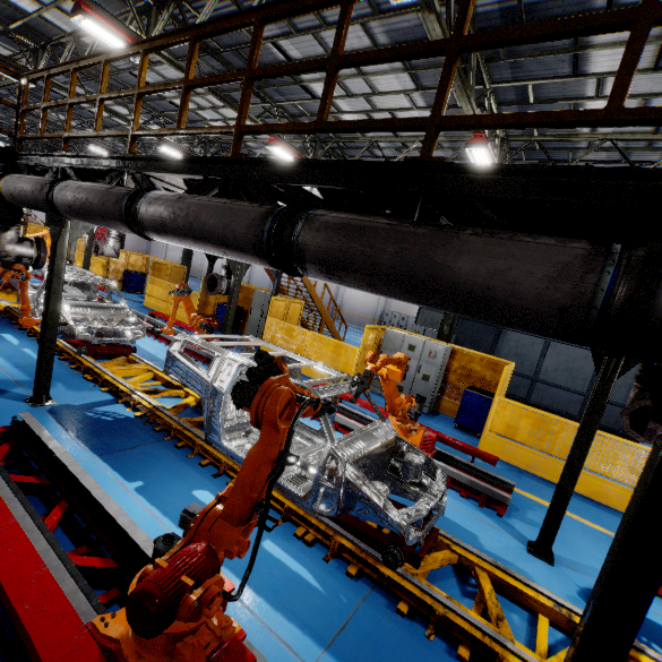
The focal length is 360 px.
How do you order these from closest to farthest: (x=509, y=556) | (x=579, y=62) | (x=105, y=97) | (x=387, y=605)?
(x=387, y=605) → (x=105, y=97) → (x=509, y=556) → (x=579, y=62)

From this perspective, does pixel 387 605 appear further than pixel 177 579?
Yes

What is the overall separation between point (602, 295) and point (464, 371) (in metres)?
10.5

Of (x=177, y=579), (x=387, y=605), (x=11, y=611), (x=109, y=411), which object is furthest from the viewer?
(x=109, y=411)

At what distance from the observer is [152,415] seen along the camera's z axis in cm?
648

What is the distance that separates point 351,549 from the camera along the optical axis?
169 inches

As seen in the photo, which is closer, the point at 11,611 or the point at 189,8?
the point at 11,611

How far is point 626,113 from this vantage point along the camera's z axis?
1.99 meters

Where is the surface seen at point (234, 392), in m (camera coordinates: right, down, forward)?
(-0.73, 0.47, 2.72)

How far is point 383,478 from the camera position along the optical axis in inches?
207

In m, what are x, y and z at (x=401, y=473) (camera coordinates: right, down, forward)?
(1.02, 2.10, 5.29)

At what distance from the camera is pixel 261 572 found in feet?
12.8

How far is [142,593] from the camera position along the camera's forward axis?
81.0 inches

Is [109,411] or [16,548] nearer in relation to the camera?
[16,548]

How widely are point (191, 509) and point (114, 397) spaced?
17.4 feet

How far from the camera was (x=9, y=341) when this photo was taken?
8688mm

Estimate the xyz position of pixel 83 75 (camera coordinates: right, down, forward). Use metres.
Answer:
(-10.51, -10.81, 15.35)

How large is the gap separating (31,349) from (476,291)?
10400mm

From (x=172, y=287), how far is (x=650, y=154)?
58.7 ft

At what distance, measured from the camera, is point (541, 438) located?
8666mm

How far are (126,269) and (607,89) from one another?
70.2 feet

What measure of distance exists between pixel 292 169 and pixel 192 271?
147 feet

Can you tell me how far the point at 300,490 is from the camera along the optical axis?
4.54 m
